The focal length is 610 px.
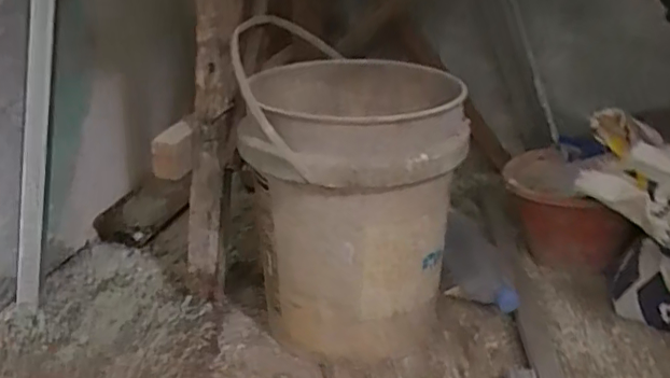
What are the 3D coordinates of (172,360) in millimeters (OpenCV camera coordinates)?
(-232, 245, 872)

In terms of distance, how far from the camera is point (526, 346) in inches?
33.26

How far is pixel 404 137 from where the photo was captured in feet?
2.211

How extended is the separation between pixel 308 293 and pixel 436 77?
1.094 feet

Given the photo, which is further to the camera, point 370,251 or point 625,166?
point 625,166

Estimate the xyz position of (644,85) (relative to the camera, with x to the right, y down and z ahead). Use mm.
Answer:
(573, -191, 1123)

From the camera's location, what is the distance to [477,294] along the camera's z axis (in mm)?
1003

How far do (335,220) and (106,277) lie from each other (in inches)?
21.95

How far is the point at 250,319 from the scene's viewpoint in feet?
3.077

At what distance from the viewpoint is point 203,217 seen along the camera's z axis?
88.9 cm

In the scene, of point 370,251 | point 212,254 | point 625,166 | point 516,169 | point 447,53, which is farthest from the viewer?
point 447,53

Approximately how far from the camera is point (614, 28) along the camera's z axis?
3.495ft

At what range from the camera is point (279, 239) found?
795 mm

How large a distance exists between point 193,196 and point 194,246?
0.271 feet

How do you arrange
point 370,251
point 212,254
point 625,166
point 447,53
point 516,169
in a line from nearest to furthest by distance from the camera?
1. point 370,251
2. point 625,166
3. point 212,254
4. point 516,169
5. point 447,53

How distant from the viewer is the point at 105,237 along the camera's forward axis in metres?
1.200

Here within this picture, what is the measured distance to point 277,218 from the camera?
77.2 cm

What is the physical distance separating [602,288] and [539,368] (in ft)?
0.789

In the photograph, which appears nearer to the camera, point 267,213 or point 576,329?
point 267,213

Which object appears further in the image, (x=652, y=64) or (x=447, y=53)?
(x=447, y=53)

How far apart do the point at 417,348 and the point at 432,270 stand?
4.94 inches

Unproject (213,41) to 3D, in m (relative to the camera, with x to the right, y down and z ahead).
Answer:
(-0.159, -0.194, 0.802)

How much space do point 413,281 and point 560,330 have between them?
0.260m
